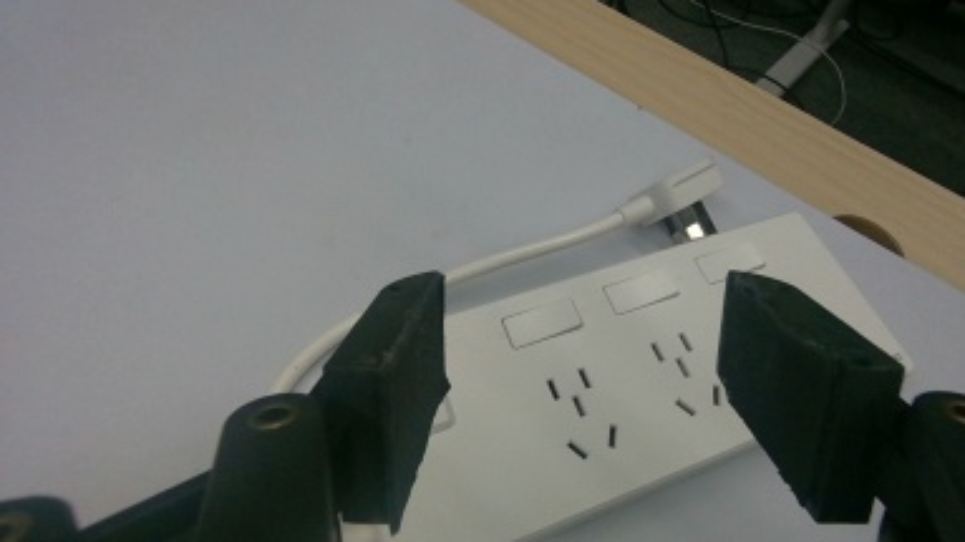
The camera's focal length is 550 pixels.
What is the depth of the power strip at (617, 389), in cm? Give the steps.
Real size: about 8.3 cm
Edges: (570, 279), (657, 483)
Size in the image = sqrt((657 - 570)^2 + (483 - 279)^2) = 222 px
Distance = focal length * real size / size in the image = 550 * 8.3 / 222 = 20.6 cm
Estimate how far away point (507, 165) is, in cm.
28.7
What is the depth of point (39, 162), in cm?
26.4
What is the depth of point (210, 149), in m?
0.276
